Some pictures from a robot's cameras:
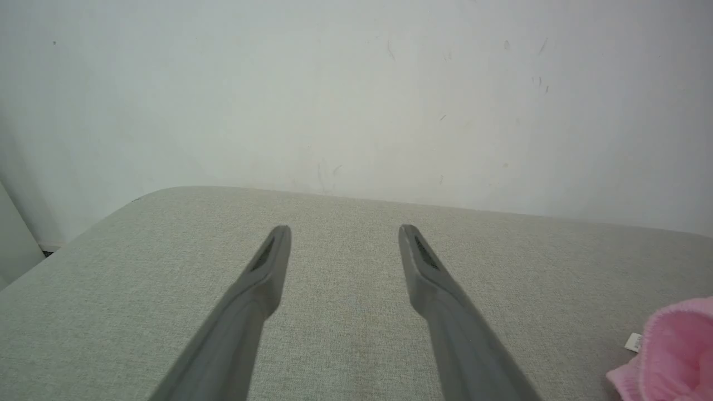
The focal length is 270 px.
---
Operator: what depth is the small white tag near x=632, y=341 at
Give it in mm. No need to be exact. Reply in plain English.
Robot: Roughly 224 mm from the viewpoint.
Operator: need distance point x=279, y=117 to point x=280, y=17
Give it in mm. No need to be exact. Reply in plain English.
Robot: It's about 173 mm.
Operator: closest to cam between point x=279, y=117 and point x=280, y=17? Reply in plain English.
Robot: Point x=280, y=17 is closer.
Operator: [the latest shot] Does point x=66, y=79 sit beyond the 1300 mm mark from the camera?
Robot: No.
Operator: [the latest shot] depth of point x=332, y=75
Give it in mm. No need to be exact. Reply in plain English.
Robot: Approximately 508 mm.
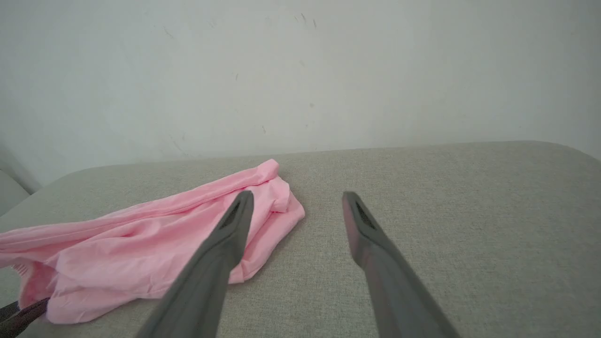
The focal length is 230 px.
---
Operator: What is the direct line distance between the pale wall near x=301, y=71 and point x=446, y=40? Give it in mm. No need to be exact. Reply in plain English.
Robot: 267 mm
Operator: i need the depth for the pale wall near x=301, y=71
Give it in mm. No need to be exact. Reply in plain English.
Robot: That's 470 mm.
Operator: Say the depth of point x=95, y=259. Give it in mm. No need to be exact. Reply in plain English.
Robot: The depth is 215 mm.
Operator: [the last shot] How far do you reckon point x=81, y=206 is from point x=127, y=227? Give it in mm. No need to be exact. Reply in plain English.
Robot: About 223 mm.
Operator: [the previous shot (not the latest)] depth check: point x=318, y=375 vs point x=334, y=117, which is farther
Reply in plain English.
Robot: That would be point x=334, y=117.
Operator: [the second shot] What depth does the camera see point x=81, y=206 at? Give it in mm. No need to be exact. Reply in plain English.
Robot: 373 mm or so.
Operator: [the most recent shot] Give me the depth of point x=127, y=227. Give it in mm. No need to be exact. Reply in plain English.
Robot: About 240 mm.
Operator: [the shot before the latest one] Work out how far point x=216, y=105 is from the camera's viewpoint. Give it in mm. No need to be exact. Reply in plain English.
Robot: Roughly 544 mm.
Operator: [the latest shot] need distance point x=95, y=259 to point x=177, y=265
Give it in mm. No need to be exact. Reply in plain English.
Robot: Estimated: 87 mm.
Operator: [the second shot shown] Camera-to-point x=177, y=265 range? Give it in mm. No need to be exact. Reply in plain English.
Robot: Close to 204 mm.
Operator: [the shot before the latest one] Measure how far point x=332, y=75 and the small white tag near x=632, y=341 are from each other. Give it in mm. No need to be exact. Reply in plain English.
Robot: Roughly 528 mm in a straight line.
